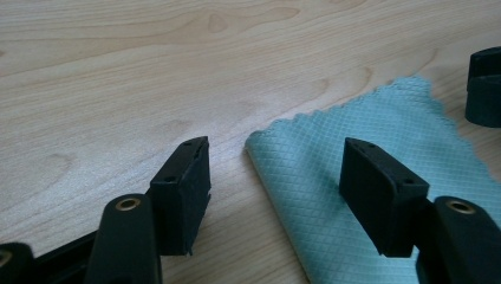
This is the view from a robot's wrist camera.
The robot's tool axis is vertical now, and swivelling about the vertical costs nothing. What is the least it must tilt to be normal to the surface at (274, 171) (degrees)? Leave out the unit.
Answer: 30
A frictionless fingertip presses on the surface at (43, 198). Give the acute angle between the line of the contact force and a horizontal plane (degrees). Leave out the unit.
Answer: 90
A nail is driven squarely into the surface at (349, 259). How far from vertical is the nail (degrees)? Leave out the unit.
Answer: 7
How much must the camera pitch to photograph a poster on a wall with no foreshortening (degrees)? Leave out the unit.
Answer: 63
